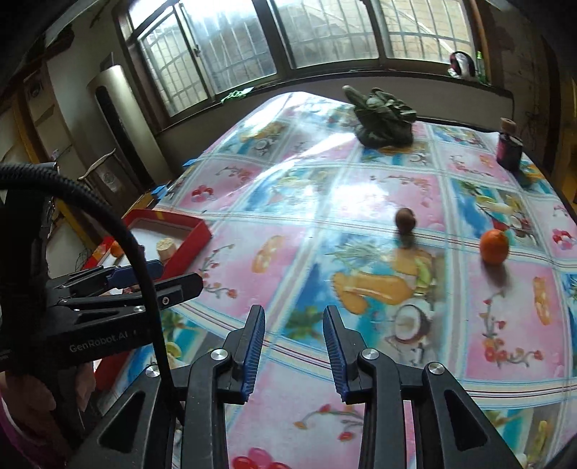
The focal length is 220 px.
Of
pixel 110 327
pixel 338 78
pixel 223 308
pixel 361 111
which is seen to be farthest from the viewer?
pixel 338 78

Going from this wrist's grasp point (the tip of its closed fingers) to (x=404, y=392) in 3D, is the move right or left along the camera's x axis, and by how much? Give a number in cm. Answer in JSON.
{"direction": "right", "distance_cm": 4.0}

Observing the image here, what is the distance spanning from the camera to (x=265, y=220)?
0.925 feet

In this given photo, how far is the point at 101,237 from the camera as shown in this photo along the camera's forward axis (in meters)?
1.502

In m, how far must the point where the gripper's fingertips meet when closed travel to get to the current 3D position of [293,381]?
0.057

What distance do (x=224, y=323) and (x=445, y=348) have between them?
0.620ft

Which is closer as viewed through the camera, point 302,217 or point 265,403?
point 265,403

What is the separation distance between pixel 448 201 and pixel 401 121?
0.229m

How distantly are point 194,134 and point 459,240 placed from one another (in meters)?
1.896

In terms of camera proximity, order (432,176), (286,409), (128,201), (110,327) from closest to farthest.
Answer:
(110,327)
(286,409)
(432,176)
(128,201)

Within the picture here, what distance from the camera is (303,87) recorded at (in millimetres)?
1016

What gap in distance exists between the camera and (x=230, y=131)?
46.5 cm

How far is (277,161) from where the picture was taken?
1.304 ft

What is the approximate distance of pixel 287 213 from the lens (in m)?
0.279

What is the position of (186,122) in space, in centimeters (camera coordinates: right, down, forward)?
(-84.8, -109.3, 143.2)

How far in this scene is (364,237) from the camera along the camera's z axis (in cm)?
22.0

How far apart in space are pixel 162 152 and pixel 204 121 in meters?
0.669

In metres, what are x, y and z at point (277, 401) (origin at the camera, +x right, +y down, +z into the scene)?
(-0.010, 0.105, 0.137)

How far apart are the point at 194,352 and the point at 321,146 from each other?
0.410 m

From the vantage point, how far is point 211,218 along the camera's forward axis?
1.079 feet

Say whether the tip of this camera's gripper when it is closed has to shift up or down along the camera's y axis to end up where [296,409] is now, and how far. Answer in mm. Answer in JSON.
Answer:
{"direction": "down", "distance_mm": 70}

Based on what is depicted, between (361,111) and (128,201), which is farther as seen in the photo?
(128,201)

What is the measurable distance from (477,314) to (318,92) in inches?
52.07

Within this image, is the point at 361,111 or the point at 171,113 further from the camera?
the point at 171,113

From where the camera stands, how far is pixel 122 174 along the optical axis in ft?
4.437

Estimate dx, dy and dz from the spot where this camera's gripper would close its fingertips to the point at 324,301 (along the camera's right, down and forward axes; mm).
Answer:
(28, 2, 55)

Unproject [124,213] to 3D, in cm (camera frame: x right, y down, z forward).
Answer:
(-135.5, -35.6, 141.9)
